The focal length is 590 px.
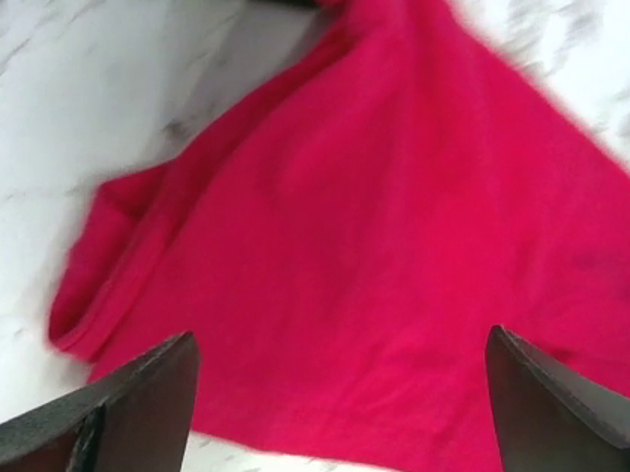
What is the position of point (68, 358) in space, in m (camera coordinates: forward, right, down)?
(0.226, -0.094, 0.047)

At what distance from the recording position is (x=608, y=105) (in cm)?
33.0

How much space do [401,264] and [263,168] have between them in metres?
0.084

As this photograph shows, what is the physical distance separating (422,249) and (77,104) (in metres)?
0.155

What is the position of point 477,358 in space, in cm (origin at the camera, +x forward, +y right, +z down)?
(30.7, 8.7, 6.6)

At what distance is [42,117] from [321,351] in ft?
0.475

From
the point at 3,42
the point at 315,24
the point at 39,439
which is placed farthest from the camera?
the point at 315,24

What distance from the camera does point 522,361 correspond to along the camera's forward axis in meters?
0.117

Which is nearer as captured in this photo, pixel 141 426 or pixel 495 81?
pixel 141 426

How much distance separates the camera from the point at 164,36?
0.221 metres

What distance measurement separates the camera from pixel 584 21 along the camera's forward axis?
310 millimetres

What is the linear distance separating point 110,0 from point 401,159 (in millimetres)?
125

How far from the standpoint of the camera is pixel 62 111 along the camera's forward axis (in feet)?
0.690

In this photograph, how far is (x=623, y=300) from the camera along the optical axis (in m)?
0.350

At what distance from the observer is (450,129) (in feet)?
0.856

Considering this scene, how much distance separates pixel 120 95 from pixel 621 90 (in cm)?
27.3

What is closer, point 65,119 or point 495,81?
point 65,119

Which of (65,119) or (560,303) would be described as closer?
(65,119)

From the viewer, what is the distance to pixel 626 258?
1.154 feet

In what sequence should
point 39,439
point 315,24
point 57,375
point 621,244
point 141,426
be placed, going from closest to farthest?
point 39,439, point 141,426, point 57,375, point 315,24, point 621,244

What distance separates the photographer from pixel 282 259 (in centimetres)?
24.1

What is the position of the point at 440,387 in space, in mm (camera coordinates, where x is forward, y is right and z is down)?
(301, 66, 80)

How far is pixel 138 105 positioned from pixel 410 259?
134mm
